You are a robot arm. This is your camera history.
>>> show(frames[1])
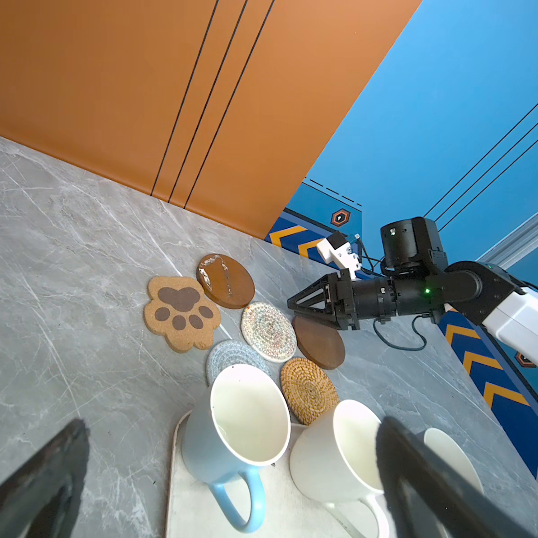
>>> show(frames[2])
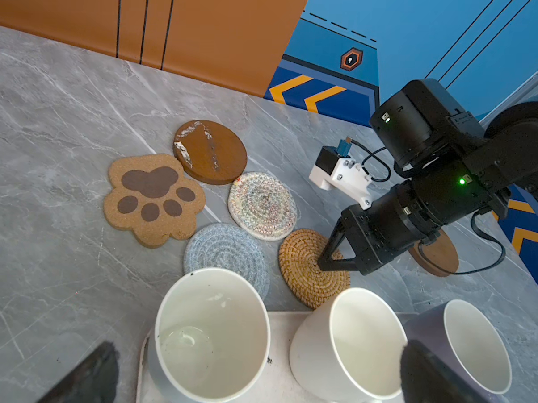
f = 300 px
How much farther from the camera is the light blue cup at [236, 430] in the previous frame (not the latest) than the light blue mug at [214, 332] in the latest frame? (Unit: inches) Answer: 2.1 inches
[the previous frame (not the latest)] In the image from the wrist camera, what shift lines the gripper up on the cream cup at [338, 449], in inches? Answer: 4.1 inches to the right, 7.6 inches down
